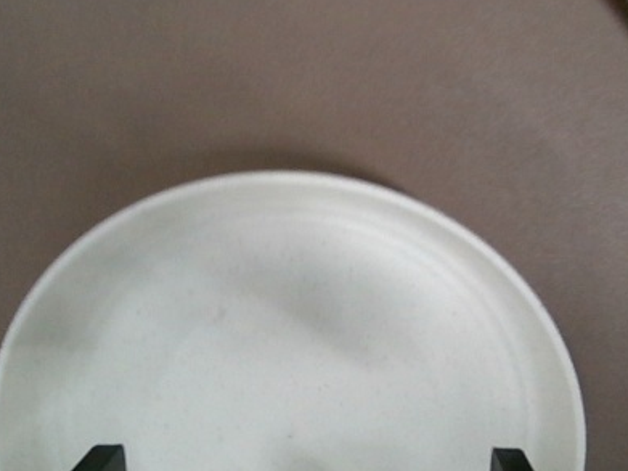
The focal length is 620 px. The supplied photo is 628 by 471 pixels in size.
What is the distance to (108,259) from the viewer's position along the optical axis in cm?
20.7

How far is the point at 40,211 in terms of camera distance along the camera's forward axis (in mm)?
215

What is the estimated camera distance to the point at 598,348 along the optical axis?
0.709ft

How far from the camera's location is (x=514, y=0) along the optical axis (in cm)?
19.0

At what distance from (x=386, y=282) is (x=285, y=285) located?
0.04m

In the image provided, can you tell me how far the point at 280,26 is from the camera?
0.643 ft

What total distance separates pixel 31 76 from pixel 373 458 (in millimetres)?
177

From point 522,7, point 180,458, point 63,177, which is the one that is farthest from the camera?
point 180,458

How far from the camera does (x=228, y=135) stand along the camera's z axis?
0.21 metres

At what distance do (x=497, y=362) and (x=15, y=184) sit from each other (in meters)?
0.17

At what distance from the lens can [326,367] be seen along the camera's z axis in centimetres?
22.2

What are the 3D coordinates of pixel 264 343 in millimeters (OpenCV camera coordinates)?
(-17, 38, 222)

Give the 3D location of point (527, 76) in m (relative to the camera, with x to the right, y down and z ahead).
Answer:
(0.068, -0.050, 0.195)

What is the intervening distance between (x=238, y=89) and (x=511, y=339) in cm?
12.3

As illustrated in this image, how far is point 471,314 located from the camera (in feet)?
0.69

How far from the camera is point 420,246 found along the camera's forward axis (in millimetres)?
206

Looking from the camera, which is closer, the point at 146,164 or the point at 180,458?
the point at 146,164

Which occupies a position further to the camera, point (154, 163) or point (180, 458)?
point (180, 458)

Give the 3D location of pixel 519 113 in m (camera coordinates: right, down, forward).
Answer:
(0.066, -0.039, 0.198)

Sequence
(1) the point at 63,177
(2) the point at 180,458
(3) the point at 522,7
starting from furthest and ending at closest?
(2) the point at 180,458 > (1) the point at 63,177 > (3) the point at 522,7

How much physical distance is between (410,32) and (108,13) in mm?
94

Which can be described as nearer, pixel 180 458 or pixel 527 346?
pixel 527 346

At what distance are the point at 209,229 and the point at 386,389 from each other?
85 millimetres
